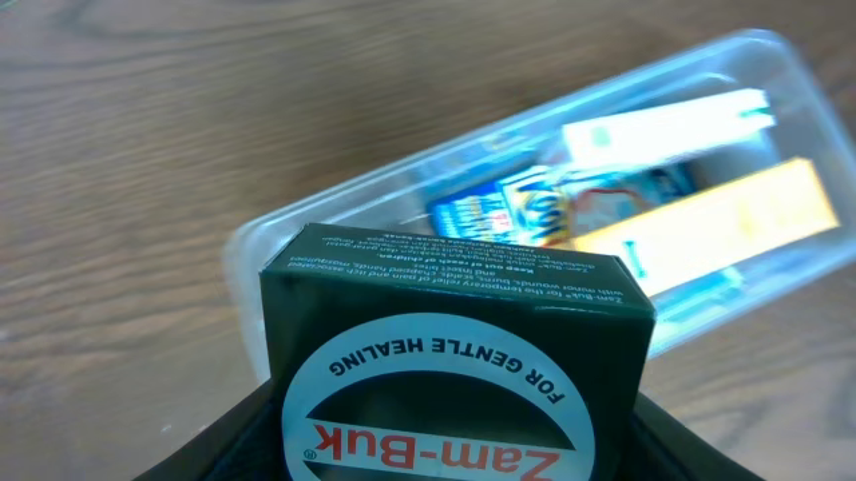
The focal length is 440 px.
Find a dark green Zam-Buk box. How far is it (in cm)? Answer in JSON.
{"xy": [459, 346], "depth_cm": 6.9}
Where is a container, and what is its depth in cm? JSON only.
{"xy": [751, 60], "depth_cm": 24.5}
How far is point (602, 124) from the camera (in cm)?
24.1
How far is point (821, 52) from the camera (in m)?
0.349
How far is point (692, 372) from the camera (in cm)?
30.4
